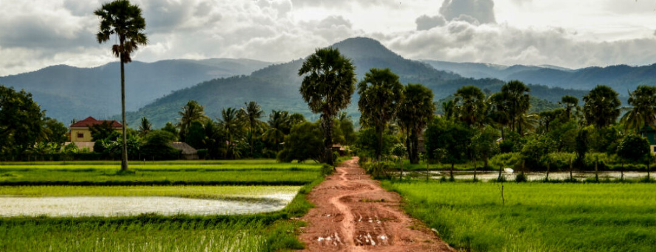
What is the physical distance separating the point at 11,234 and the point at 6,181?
21.2 meters

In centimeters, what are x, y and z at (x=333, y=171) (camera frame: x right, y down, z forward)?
(51, 450, 4106)

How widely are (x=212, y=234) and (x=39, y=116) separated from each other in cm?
6531

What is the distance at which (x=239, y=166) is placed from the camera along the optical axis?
47312 millimetres

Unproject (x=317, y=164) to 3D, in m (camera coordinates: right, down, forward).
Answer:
(-1.19, 4.36, 46.59)

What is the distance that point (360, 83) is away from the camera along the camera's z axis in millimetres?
51562

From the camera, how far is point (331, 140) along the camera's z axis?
4844cm

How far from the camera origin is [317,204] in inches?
761

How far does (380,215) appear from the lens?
632 inches

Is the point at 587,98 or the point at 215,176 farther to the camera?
the point at 587,98

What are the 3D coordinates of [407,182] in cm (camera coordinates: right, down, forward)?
(561, 400, 2944)

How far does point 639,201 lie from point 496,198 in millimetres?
6296

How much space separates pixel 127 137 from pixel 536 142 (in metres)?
69.9

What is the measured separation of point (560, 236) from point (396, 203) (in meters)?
8.00

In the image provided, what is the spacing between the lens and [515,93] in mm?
66438

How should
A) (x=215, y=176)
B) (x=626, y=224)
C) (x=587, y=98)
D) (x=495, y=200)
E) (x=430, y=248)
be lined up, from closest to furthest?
(x=430, y=248) < (x=626, y=224) < (x=495, y=200) < (x=215, y=176) < (x=587, y=98)

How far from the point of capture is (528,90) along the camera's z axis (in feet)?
216

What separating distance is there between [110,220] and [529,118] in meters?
76.8

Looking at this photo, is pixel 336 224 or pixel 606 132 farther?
pixel 606 132

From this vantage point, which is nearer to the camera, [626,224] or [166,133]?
[626,224]

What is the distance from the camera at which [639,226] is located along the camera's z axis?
13.6 metres

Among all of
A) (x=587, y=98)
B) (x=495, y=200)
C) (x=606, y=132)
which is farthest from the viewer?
(x=587, y=98)

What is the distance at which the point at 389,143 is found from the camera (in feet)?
179
